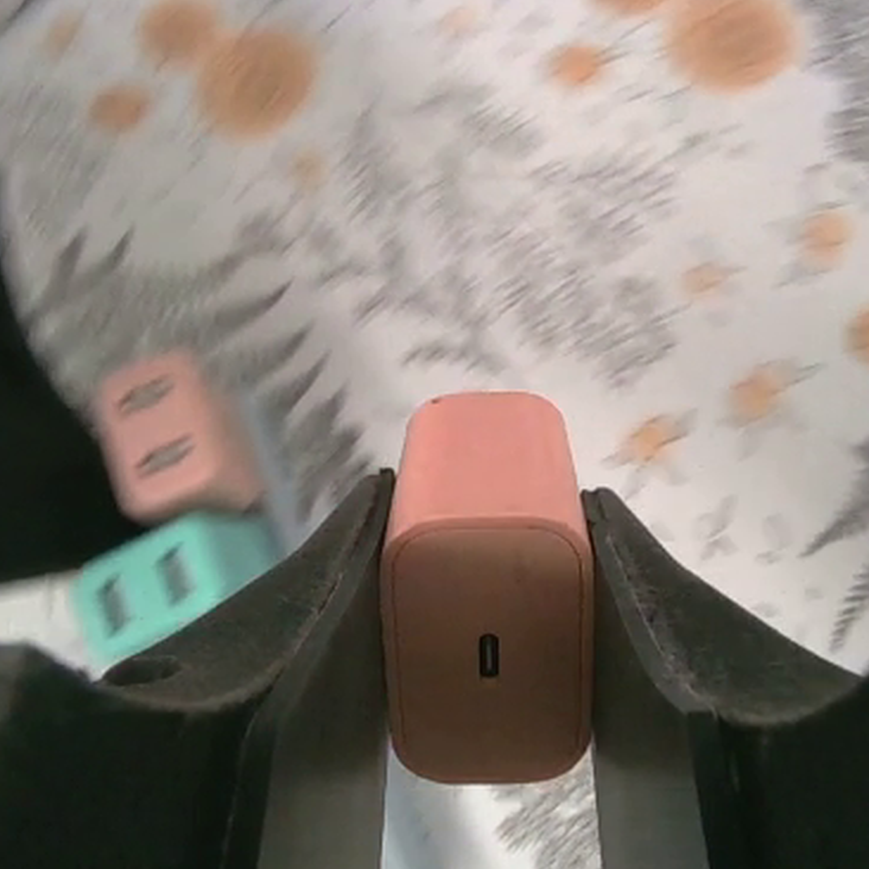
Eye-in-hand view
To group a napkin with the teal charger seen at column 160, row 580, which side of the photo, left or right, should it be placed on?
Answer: left
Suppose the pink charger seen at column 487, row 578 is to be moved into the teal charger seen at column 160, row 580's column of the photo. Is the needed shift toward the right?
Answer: no
